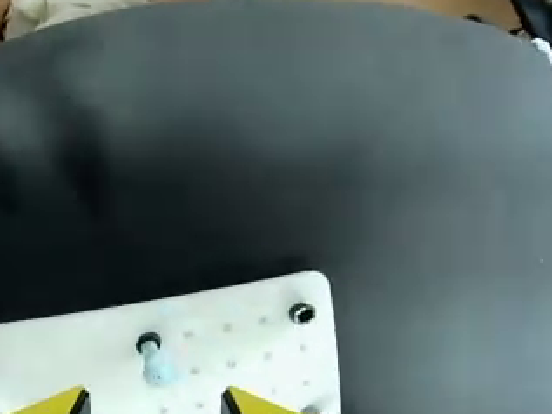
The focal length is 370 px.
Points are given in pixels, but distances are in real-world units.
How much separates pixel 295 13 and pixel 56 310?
0.24 meters

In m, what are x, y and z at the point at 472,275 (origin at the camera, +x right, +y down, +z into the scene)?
(0.147, 0.042, 0.238)

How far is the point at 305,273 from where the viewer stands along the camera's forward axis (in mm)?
195

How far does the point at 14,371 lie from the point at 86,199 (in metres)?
0.11

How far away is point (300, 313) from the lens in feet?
0.60

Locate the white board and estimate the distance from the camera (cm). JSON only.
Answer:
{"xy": [260, 360], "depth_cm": 18.3}

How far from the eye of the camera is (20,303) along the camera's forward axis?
0.16 m

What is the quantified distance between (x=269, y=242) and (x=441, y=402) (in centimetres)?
17.2

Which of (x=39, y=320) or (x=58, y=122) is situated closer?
(x=39, y=320)

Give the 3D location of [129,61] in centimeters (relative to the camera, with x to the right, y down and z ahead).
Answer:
(-8.2, -9.2, 20.0)

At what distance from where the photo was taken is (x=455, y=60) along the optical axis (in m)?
0.27

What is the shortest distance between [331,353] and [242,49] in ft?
0.61

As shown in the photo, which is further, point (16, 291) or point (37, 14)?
point (37, 14)

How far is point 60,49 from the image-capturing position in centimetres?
19.1

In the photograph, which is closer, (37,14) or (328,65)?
(328,65)

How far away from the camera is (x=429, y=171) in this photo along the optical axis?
0.785 feet

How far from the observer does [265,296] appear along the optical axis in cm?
18.8

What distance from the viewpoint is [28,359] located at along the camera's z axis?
150mm
